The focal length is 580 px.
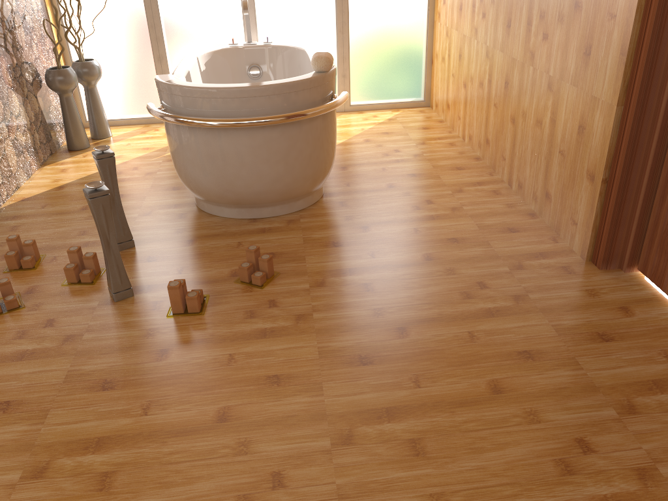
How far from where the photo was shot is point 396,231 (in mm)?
2741

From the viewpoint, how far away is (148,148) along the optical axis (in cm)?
398

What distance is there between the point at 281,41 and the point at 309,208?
6.41 ft

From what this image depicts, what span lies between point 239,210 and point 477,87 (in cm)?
170

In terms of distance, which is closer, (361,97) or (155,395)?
(155,395)

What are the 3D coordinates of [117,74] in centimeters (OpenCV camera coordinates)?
(-163, -133, 437)

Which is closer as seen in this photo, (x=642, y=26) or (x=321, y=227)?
(x=642, y=26)

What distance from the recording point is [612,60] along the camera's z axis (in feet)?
6.96

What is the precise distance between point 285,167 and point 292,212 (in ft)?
1.11

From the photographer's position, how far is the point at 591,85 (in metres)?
2.28

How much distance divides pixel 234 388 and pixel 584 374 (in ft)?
3.62

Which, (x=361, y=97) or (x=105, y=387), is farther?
(x=361, y=97)

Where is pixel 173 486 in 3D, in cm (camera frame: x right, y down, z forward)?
(-42, 61, 150)

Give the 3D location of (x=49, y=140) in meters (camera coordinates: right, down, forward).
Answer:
(-1.88, -0.73, 3.84)

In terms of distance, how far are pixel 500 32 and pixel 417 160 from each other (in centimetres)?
86

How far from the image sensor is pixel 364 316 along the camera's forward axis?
2.14 metres

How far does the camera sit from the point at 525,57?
9.36 ft

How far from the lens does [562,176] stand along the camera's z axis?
2574 mm

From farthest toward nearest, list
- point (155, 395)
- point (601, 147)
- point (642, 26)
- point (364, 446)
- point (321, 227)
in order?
point (321, 227), point (601, 147), point (642, 26), point (155, 395), point (364, 446)

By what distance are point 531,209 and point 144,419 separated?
208 centimetres

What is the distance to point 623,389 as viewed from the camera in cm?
176

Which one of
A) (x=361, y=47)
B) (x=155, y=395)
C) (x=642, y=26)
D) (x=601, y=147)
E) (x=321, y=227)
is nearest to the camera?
(x=155, y=395)

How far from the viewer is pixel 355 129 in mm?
4207
